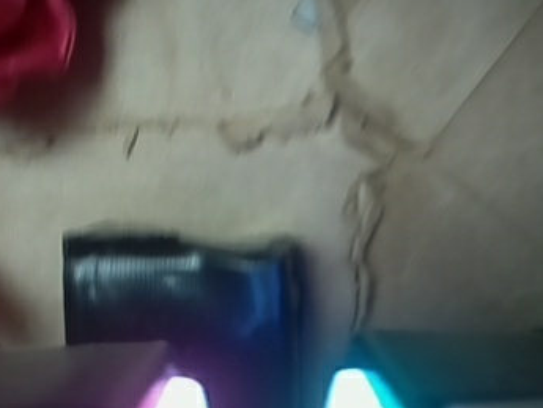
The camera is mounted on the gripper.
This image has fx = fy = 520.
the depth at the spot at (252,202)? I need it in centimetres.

10.9 centimetres

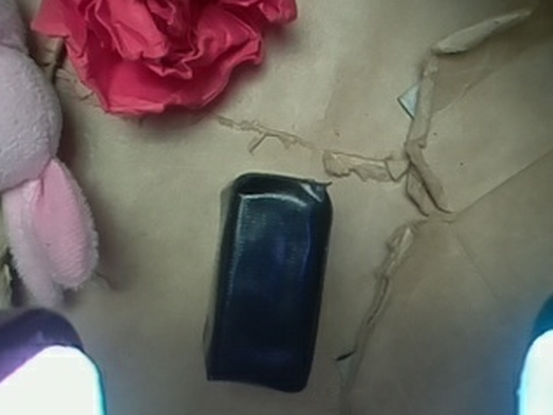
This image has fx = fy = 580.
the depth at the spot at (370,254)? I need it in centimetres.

17.2 centimetres

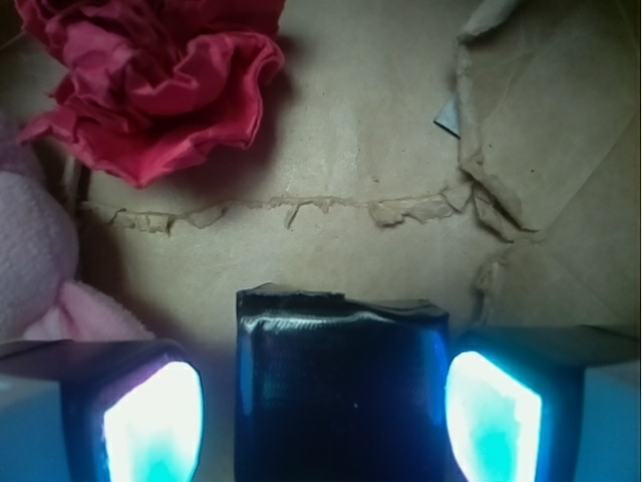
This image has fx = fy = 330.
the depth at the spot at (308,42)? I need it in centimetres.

8.7 centimetres

